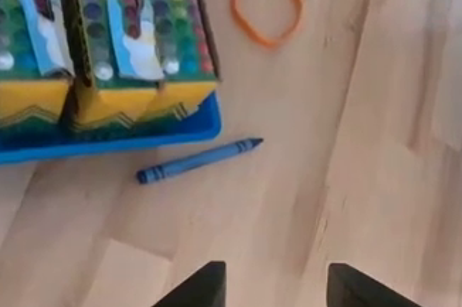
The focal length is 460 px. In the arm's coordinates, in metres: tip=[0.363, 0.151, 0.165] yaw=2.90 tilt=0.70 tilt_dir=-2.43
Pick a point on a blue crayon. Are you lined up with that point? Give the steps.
Blue crayon: at (200, 160)
Spot straight below the gripper: (124, 284)
Offset right in the image ≈ 0.044 m
Offset up in the image ≈ 0.080 m
Image right, in the arm's axes = (cos(yaw), sin(yaw)) = (cos(2.90), sin(2.90)) = (-0.971, 0.239)
Image up, in the arm's axes = (-sin(yaw), cos(yaw)) = (-0.239, -0.971)
Move = offset right × image right + offset up × image up = 0.044 × (-0.971, 0.239) + 0.080 × (-0.239, -0.971) = (-0.062, -0.067) m
New position = tip + move = (0.363, 0.151) + (-0.062, -0.067) = (0.301, 0.084) m
Distance to move = √((-0.062)² + (-0.067)²) = 0.091 m
Lined up (within 0.02 m)? 0.091 ≥ 0.02, so no
